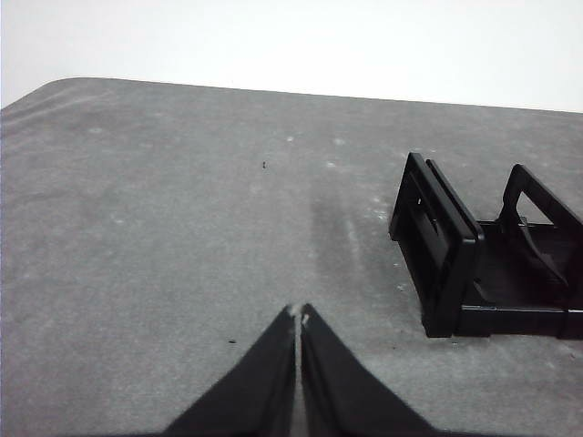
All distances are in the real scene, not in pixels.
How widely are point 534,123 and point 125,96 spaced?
63.3cm

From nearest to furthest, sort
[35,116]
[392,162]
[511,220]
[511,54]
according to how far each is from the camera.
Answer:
[511,220], [392,162], [35,116], [511,54]

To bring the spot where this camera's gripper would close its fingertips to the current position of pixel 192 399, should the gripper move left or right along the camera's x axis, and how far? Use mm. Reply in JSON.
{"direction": "left", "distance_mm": 57}

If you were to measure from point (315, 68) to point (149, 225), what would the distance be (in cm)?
44.4

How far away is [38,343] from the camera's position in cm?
24.5

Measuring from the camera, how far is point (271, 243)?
0.34 meters

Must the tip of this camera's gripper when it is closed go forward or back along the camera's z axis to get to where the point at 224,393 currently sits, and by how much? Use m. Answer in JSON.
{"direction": "back", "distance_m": 0.045}

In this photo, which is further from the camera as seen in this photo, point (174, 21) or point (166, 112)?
point (174, 21)

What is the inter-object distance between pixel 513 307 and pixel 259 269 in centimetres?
17.6

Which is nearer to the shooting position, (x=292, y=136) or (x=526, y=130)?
(x=292, y=136)

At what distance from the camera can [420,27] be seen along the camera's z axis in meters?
0.65

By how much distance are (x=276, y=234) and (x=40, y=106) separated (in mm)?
431

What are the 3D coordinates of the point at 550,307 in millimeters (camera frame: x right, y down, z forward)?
(164, 58, 271)

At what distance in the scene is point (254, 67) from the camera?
0.68 metres

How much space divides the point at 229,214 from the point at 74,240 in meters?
0.12

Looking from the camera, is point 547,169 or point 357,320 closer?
point 357,320

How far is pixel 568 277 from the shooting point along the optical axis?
0.27m

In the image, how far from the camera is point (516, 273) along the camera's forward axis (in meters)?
0.33

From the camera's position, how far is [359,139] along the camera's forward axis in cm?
54.9

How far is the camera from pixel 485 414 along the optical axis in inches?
8.89

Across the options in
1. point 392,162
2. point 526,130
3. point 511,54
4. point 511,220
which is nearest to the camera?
point 511,220

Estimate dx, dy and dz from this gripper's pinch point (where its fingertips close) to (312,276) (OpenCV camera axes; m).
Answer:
(0.010, 0.014, 0.188)

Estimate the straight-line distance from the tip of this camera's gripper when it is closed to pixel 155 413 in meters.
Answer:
0.14

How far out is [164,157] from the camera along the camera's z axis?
465mm

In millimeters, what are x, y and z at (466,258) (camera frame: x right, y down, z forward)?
(96, 22, 236)

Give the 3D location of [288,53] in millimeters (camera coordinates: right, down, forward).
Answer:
(-17, -268, 670)

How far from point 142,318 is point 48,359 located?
0.178 ft
